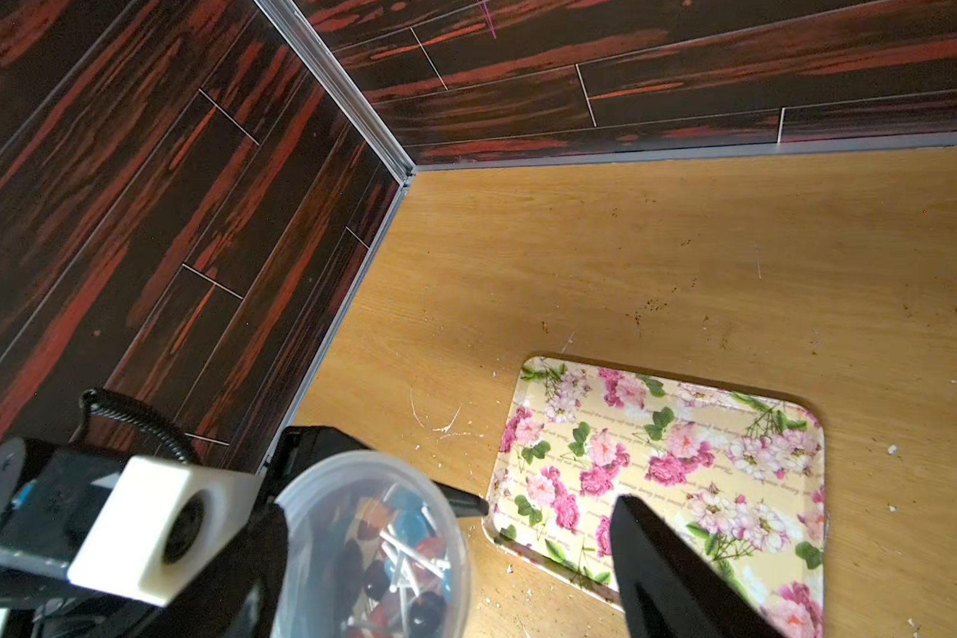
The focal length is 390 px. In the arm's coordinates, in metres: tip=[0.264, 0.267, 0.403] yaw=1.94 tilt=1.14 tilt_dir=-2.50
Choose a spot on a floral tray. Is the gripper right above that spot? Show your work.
Floral tray: pixel (719, 455)
Where the gripper would land: (444, 522)
Error right in the image ≈ 0.085 m
Error up in the image ≈ 0.089 m
Image right, in the arm's axes = (cos(yaw), sin(yaw)) = (cos(1.94), sin(1.94)) = (-0.361, 0.933)
Image up, in the arm's axes = (-sin(yaw), cos(yaw)) = (-0.933, -0.361)
Move = error right * image right + error up * image up = 0.085 * (-0.361, 0.933) + 0.089 * (-0.933, -0.361) = (-0.114, 0.047) m
Goal = tip + move = (0.264, 0.267) + (-0.114, 0.047) = (0.150, 0.314) m
Length of the move = sqrt((-0.114)^2 + 0.047^2) = 0.123 m
Lined up (within 0.02 m)? 0.123 >= 0.02, so no
